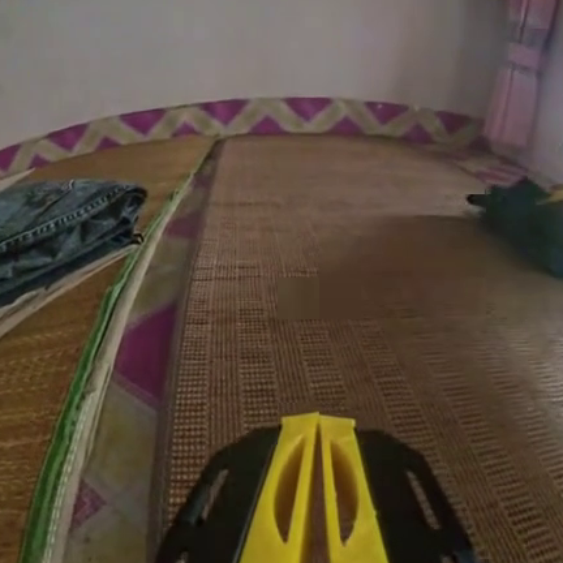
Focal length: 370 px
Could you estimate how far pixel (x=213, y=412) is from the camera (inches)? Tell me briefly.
The range from the camera to pixel (x=213, y=412) is 14.6 inches.
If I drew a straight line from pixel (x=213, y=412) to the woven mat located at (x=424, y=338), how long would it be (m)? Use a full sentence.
The actual distance between pixel (x=213, y=412) and the woven mat located at (x=424, y=338) is close to 0.298 meters.
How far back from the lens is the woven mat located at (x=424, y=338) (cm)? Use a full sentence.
The woven mat located at (x=424, y=338) appears at a camera distance of 48.2 centimeters.
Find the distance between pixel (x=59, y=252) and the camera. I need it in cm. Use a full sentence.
From the viewpoint of this photo, pixel (x=59, y=252) is 58.5 centimeters away.
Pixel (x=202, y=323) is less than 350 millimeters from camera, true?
nope
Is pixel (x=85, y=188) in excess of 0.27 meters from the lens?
yep
